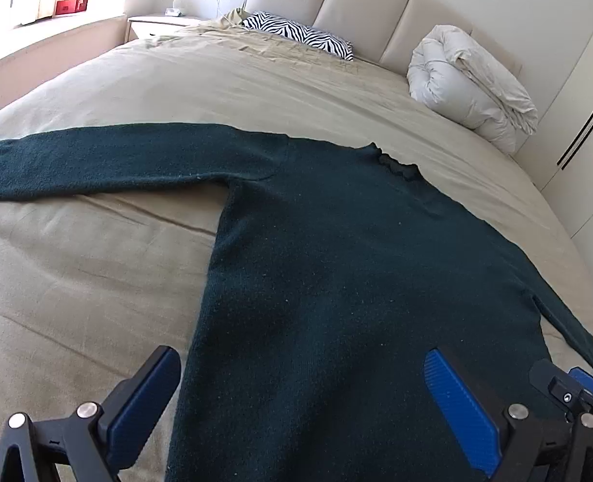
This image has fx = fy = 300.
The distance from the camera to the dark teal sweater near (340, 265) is 285 millimetres.
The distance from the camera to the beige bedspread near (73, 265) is 189 millimetres.
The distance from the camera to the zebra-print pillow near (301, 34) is 1350 millimetres.
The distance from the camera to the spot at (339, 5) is 1400 millimetres.
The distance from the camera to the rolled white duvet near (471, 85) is 1058 millimetres.
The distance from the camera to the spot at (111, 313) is 179 millimetres.
